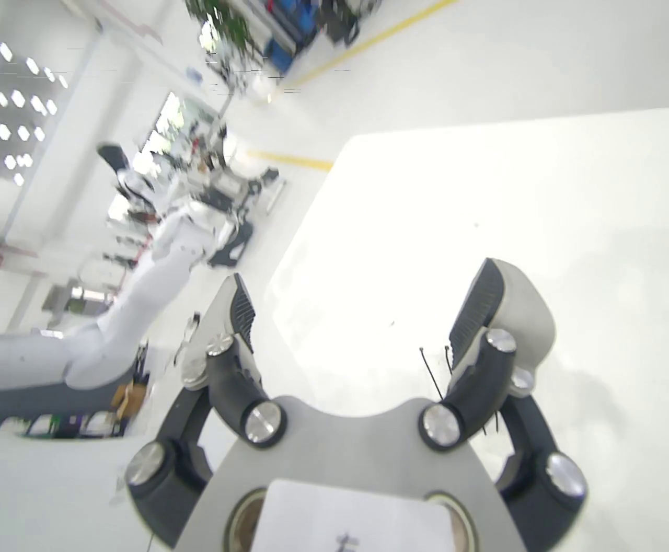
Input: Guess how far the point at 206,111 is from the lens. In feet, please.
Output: about 18.3 feet
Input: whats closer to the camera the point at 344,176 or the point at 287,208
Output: the point at 344,176
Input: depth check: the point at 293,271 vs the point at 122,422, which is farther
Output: the point at 122,422
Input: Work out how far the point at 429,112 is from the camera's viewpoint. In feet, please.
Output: about 5.0 feet
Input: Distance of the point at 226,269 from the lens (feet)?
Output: about 10.4 feet
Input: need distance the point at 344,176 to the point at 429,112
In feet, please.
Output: about 4.0 feet
